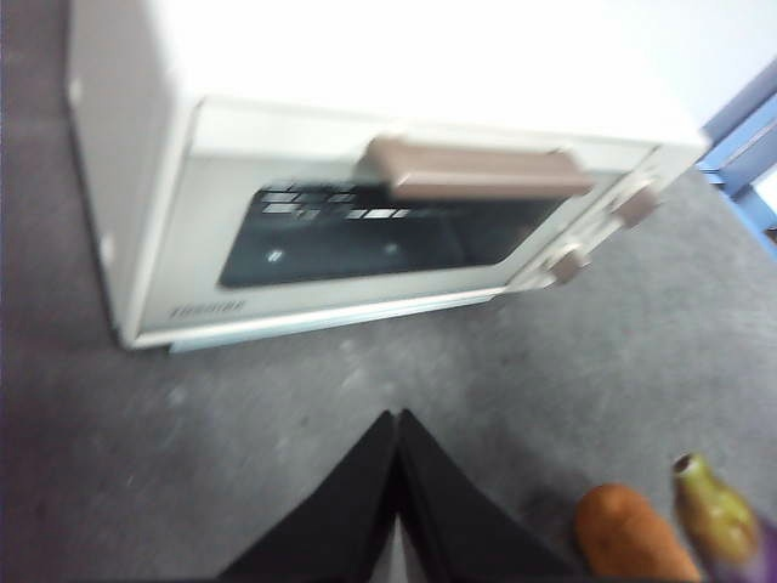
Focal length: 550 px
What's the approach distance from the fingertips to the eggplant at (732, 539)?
around 5.0 inches
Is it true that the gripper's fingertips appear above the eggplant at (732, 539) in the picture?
yes
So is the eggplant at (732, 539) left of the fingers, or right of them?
right
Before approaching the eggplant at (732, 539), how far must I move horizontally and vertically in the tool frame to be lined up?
right 7.0 inches / down 6.2 inches
